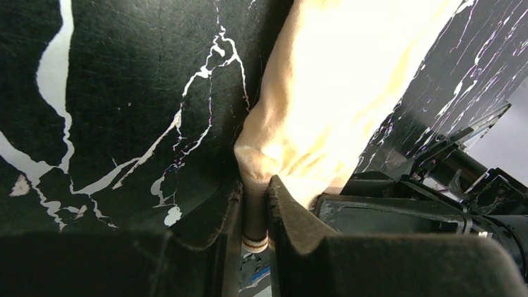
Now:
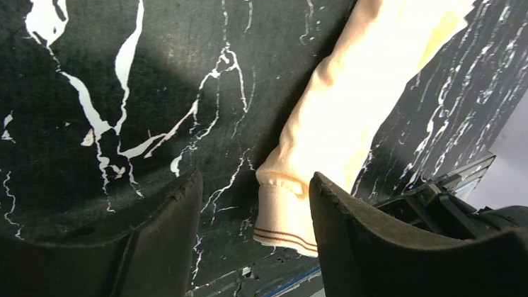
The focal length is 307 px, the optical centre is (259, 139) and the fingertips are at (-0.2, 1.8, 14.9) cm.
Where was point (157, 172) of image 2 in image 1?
[133, 200]
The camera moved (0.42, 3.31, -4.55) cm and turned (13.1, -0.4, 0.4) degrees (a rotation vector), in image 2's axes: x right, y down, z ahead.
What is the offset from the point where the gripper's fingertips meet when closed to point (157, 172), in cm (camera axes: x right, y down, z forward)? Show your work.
Match in image 1: (133, 200)
Lens distortion: small
Without the rotation = (133, 200) rotated by (-13.1, 0.4, -0.4) degrees = (127, 279)
Shift in y = 279 - 172 = 107 px
Pixels from centre = 279 - 139 = 140 px
Depth = (focal length * move down - pixels from centre * move ahead) / shift = (307 * 3.31 - 140 * (-4.55)) / 107 = (1016.17 - (-637)) / 107 = 1653.17 / 107 = 15.5 cm
Right of the camera = (x - centre x) * depth / focal length = (157 - 259) * 15.5 / 307 = -5.1 cm
Down from the camera = (y - centre y) * depth / focal length = (172 - 139) * 15.5 / 307 = 1.7 cm
From the fingertips = (right, down, depth) - fingertips = (-5.1, 1.7, 15.5) - (-0.2, 1.8, 14.9) = (-4.9, -0.1, 0.6) cm
Is that point where the fingertips would close? maybe
